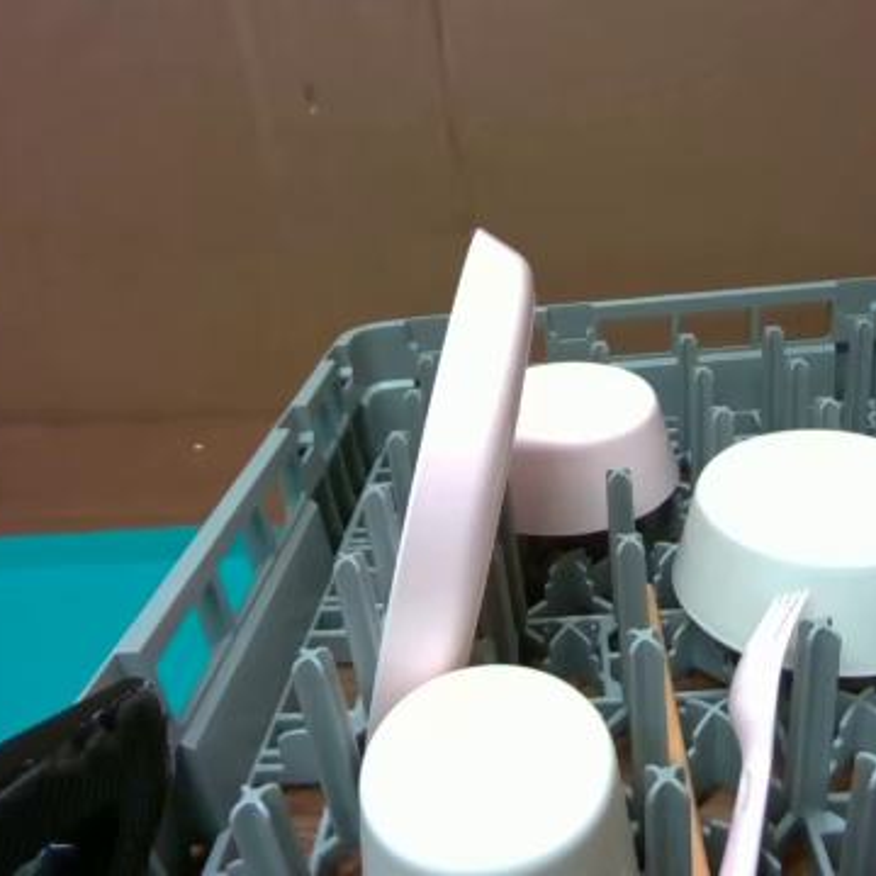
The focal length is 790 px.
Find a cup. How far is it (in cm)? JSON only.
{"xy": [487, 765], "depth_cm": 16.5}
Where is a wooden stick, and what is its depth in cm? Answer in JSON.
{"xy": [677, 740], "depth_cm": 26.7}
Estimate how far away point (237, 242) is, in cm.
61.0
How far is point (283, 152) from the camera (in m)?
0.574
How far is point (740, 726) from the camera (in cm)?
24.0
